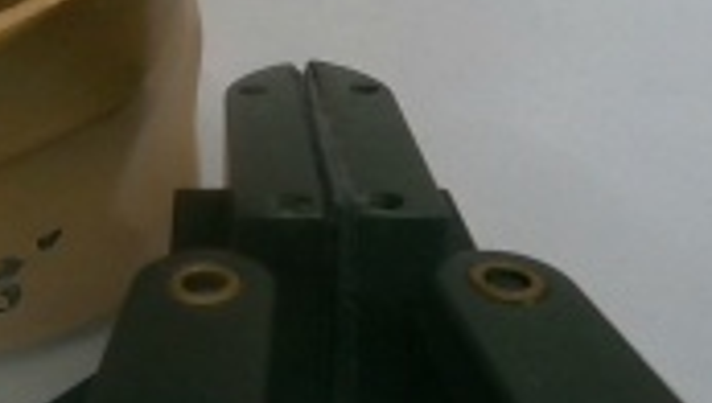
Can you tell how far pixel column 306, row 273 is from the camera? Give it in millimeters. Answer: 79
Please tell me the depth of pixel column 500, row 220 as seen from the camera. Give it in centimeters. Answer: 15.3
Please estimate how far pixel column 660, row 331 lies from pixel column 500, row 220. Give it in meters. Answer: 0.029
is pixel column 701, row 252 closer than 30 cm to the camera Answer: yes
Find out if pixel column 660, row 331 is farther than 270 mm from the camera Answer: no
